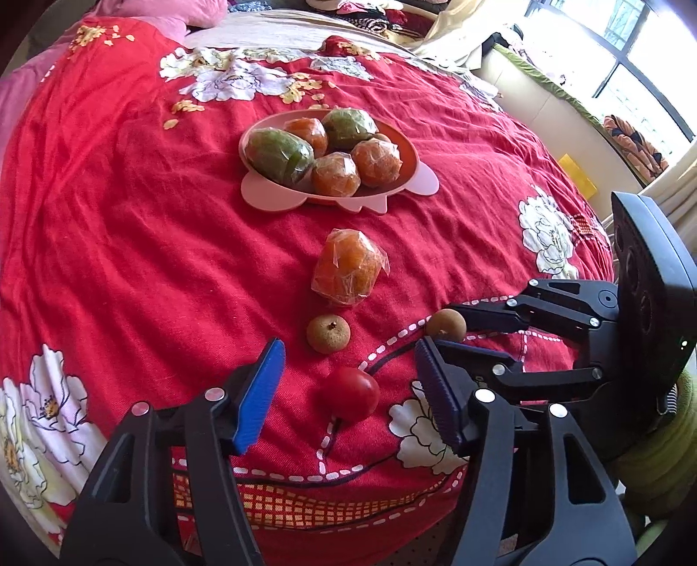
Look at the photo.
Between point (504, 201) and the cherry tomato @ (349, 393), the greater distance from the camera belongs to point (504, 201).
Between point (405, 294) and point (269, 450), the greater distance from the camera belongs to point (405, 294).
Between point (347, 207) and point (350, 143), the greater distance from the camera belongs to point (350, 143).
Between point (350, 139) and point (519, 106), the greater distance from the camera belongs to point (519, 106).
